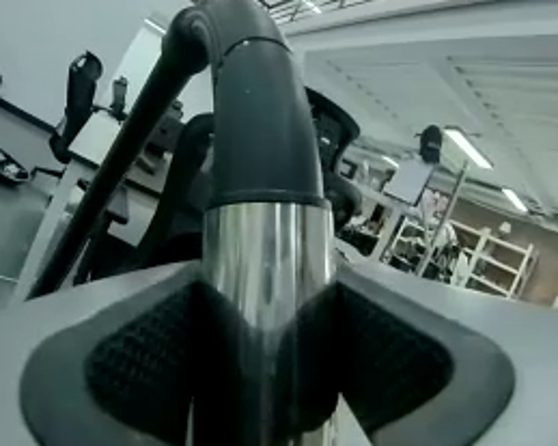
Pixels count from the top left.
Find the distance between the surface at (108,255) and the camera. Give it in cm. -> 99.1 centimeters
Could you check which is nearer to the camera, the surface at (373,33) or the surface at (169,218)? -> the surface at (169,218)
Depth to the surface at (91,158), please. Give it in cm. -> 98.4 centimeters
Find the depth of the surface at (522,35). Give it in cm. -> 148.6 centimeters
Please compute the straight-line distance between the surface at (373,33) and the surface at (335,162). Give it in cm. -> 236.3 centimeters
